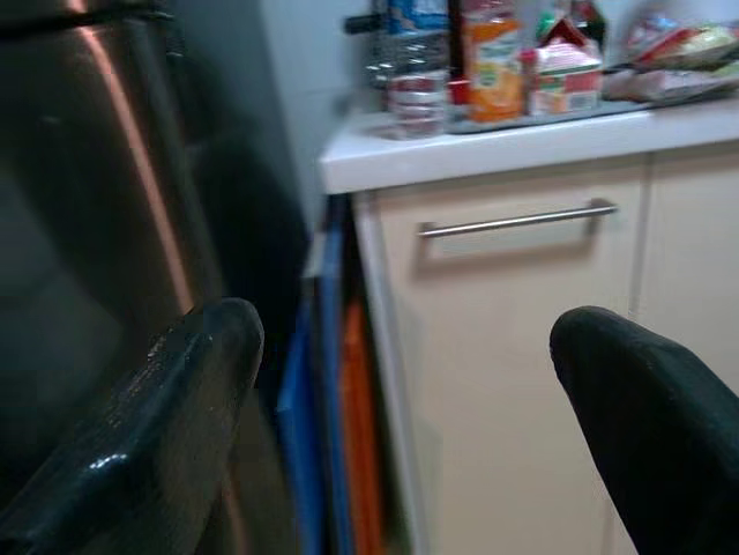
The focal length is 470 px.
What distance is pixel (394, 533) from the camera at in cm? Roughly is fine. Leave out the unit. 76
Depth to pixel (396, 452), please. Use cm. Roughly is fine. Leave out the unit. 67
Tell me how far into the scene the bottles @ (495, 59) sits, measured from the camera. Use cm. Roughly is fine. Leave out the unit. 48
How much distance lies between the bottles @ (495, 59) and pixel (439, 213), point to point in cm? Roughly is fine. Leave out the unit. 17
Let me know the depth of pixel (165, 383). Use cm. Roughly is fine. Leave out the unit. 7
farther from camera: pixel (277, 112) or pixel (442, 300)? pixel (277, 112)
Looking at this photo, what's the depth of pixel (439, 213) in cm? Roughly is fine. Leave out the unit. 50
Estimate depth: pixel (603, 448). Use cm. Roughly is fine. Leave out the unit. 8
